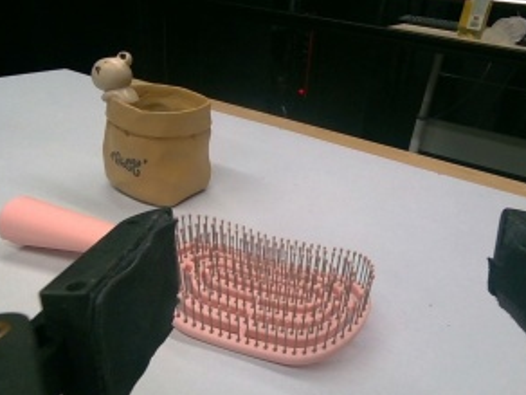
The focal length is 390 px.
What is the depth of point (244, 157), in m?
0.407
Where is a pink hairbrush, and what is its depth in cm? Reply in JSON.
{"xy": [276, 305], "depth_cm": 20.2}
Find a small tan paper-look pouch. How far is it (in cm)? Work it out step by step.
Pixel: (159, 127)
Edges: (103, 145), (208, 145)
Size in pixels = 208 - 103 = 105 px
Physical size ≈ 7.9 cm
Distance = focal length · physical size / size in pixels = 390 · 7.9 / 105 = 29.3 cm
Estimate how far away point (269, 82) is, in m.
1.875
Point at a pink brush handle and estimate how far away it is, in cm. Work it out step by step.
Pixel: (36, 224)
Edges: (47, 247), (59, 208)
Size in pixels = √((59 - 47)² + (247 - 208)²) = 41 px
Physical size ≈ 2.4 cm
Distance = focal length · physical size / size in pixels = 390 · 2.4 / 41 = 22.8 cm
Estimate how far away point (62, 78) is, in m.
0.584
